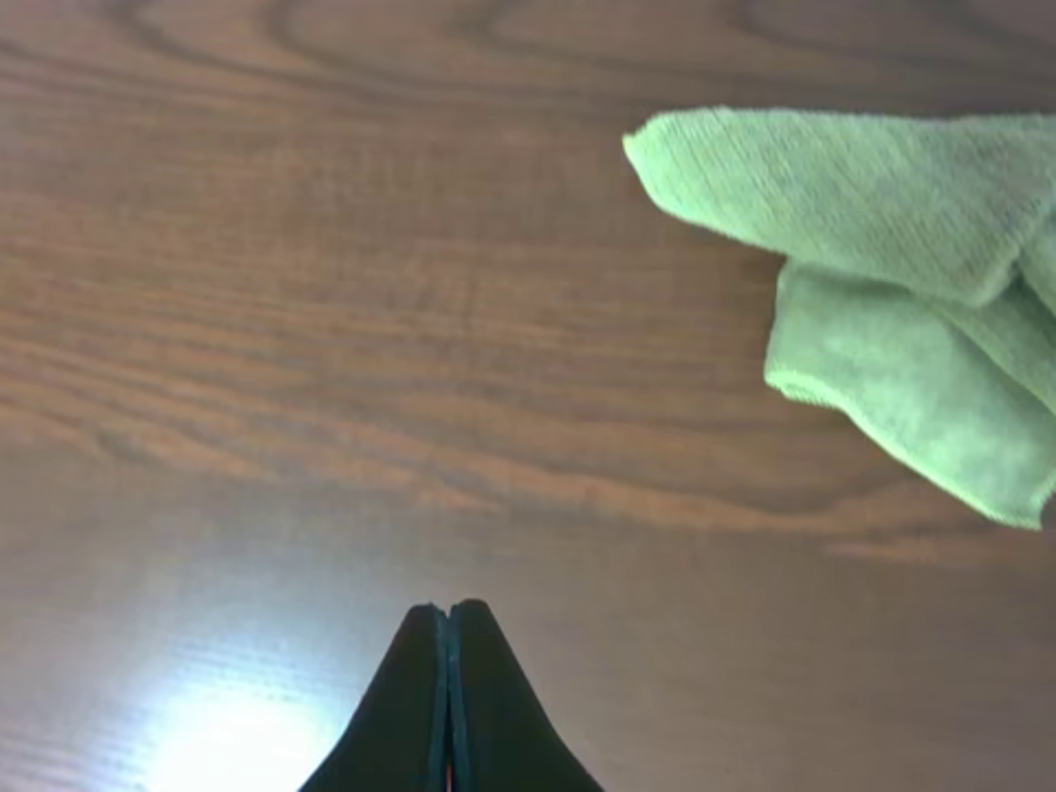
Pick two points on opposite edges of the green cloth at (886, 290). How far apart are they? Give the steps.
True span ≈ 13.6 cm
Endpoints: (882, 448), (891, 118)
Apparent span = √((891 - 882)² + (448 - 118)²) = 330 px
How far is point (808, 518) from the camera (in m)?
0.31
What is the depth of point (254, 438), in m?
0.35
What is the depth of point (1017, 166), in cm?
26.7
